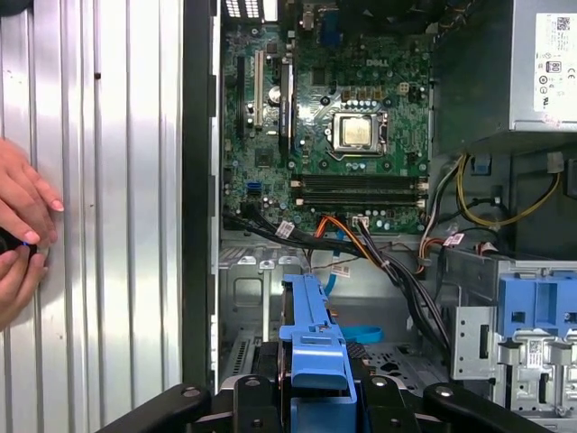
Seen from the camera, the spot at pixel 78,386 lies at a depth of 45.1 centimetres.
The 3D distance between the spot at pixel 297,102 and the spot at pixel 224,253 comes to 19.7 centimetres.
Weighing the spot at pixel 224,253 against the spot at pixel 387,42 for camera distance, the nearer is the spot at pixel 224,253.
